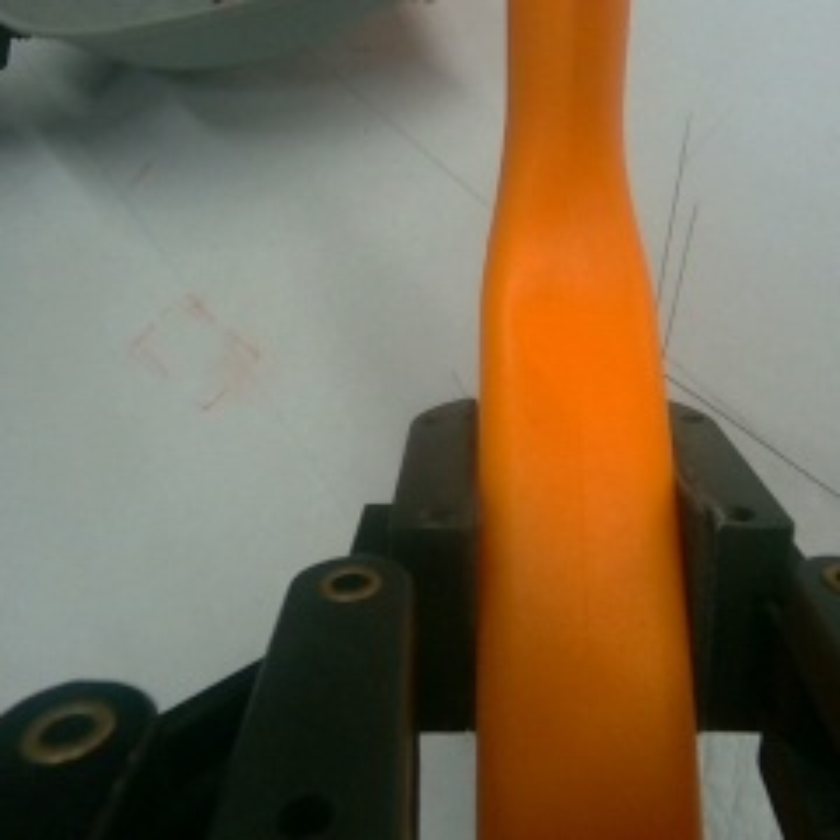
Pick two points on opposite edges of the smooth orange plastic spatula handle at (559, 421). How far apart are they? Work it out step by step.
Physical size ≈ 2.2 cm
Edge pixels: (481, 424), (666, 417)
Size in pixels = √((666 − 481)² + (424 − 417)²) = 185 px
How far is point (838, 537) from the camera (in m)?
0.174
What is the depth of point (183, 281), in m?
0.257
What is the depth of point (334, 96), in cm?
28.5
